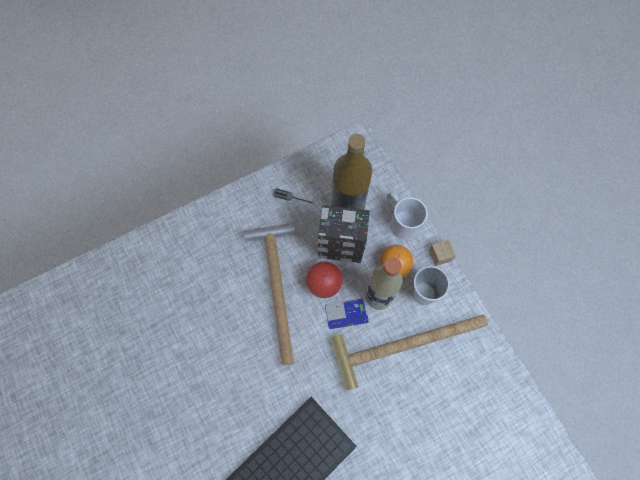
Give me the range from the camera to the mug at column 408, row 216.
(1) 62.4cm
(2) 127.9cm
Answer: (2) 127.9cm
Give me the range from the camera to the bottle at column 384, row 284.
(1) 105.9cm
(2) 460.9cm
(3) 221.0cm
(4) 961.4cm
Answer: (1) 105.9cm
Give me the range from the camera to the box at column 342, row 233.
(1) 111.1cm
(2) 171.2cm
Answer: (1) 111.1cm
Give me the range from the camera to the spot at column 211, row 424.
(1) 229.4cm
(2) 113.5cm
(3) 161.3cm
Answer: (2) 113.5cm
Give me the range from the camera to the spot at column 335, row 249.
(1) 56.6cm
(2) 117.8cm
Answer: (2) 117.8cm
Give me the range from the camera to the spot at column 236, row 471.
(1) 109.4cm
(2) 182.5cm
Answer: (1) 109.4cm
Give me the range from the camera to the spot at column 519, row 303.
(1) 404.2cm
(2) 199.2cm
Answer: (2) 199.2cm
